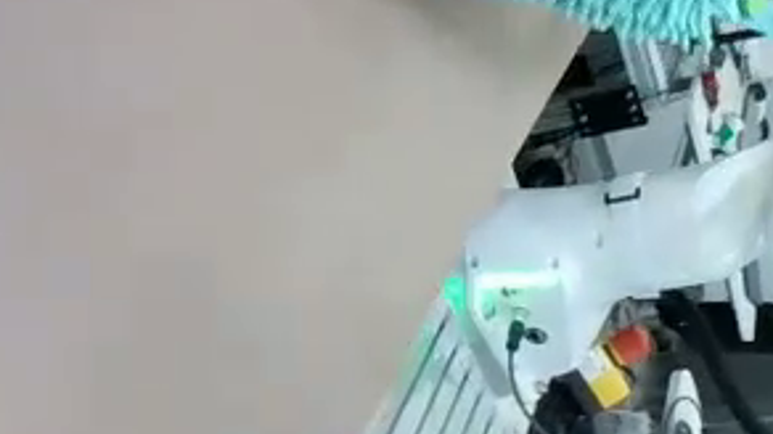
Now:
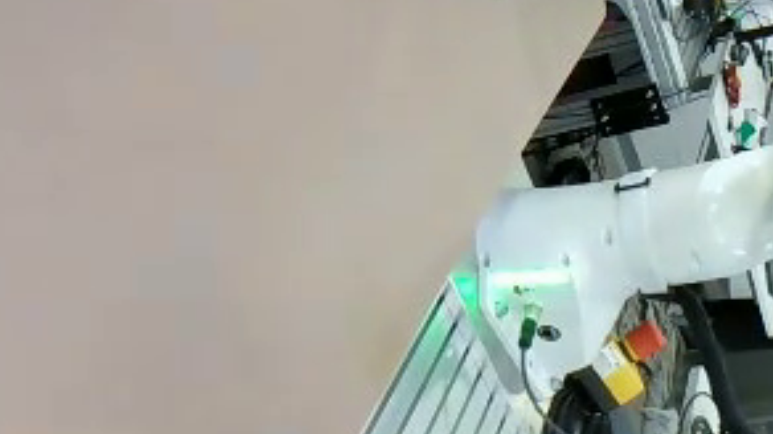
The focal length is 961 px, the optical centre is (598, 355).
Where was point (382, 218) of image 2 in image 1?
[384, 219]
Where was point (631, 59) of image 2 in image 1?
[609, 59]
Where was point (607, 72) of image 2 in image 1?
[585, 72]
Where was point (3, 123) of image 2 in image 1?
[10, 113]
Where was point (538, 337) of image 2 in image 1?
[525, 340]
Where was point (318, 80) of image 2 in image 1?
[323, 77]
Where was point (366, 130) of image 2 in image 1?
[369, 130]
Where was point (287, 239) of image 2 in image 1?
[291, 239]
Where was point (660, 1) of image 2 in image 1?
hidden
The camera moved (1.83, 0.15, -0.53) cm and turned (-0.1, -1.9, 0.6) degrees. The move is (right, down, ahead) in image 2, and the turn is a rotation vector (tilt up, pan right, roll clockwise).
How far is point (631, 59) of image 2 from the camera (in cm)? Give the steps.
Match in image 1: (609, 59)
Lens distortion: too large to triangulate
Depth by eye: about 202.8 cm
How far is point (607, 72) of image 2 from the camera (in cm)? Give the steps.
Match in image 1: (585, 72)
Lens distortion: too large to triangulate
Depth by eye: about 205.6 cm
